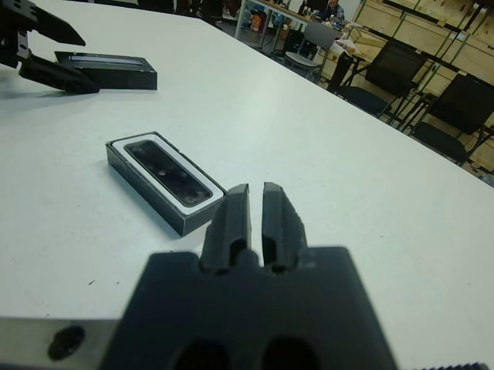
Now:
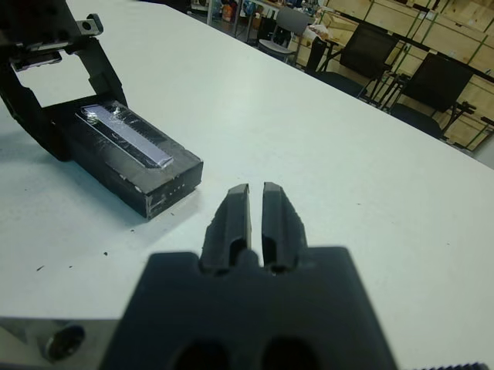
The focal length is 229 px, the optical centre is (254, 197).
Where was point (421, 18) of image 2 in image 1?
[452, 38]
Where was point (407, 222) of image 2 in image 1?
[428, 258]
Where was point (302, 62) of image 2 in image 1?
[327, 76]
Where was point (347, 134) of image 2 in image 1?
[371, 160]
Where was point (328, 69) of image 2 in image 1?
[352, 84]
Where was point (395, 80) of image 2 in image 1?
[421, 99]
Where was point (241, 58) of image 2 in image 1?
[271, 77]
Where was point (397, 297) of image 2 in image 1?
[414, 335]
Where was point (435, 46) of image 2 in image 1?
[465, 67]
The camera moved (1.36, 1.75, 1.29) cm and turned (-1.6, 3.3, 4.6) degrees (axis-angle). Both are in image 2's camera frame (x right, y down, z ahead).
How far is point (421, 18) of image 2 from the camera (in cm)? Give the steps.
Match in image 1: (452, 38)
Lens distortion: too large to triangulate
Depth by eye ≈ 202.9 cm
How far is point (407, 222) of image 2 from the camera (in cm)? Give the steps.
Match in image 1: (428, 258)
Lens distortion: small
With the camera's turn undone = (428, 258) rotated by (1.6, -3.3, -4.6) degrees = (411, 236)
Parallax in y = 236 - 222 = 14 px
Pixels from centre = 236 - 197 = 39 px
Depth = (focal length · move down - pixels from centre · move ahead) / parallax = (229 · 1.75 - 39 · 1.29) / 14 = (400.75 - 50.31) / 14 = 350.44 / 14 = 25.0 cm
